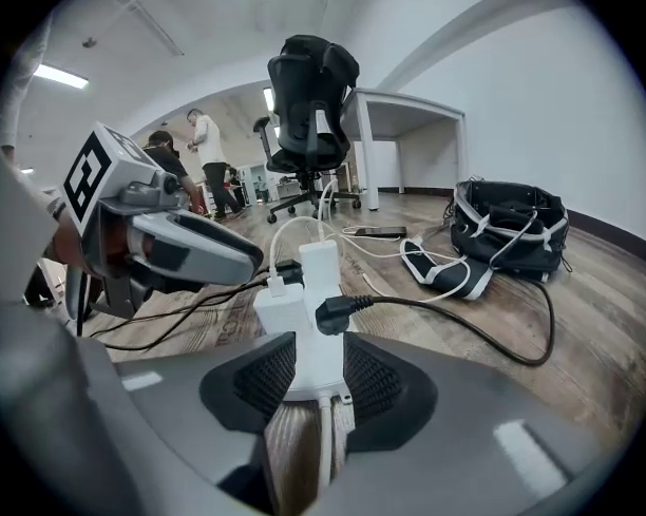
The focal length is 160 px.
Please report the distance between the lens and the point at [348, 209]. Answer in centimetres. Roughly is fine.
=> 114 cm
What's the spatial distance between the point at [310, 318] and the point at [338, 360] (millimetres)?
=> 64 mm
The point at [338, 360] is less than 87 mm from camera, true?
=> Nope
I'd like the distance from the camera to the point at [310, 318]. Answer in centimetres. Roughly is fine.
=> 18 cm
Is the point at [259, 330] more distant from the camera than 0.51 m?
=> Nope
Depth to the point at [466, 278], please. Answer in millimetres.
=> 174 mm
